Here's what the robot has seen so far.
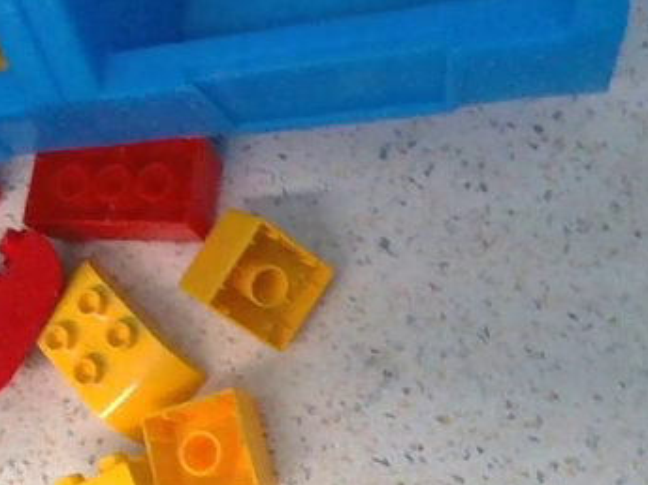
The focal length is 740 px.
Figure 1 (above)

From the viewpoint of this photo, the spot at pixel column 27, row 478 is 24.3 centimetres away.
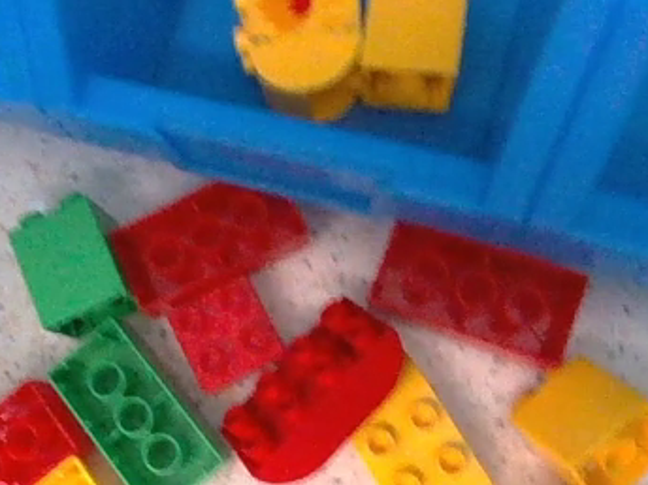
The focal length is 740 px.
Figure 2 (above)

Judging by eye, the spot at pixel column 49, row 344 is 27.0 centimetres from the camera.
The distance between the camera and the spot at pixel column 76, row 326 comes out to 25.6 centimetres.
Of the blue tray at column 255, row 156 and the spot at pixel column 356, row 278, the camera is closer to the blue tray at column 255, row 156.
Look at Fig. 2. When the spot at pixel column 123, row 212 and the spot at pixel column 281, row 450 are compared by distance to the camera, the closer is the spot at pixel column 281, row 450.
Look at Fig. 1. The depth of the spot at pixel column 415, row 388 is 22.5 centimetres.
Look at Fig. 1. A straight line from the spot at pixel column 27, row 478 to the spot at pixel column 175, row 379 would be 7.0 centimetres long.
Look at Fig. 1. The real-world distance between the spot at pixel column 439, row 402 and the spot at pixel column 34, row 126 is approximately 15.4 centimetres.
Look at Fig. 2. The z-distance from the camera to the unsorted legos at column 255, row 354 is 24.6 centimetres.
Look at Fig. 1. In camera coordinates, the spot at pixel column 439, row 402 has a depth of 22.2 centimetres.
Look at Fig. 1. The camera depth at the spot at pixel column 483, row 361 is 22.3 centimetres.
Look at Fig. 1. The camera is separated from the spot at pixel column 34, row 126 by 23.3 centimetres.
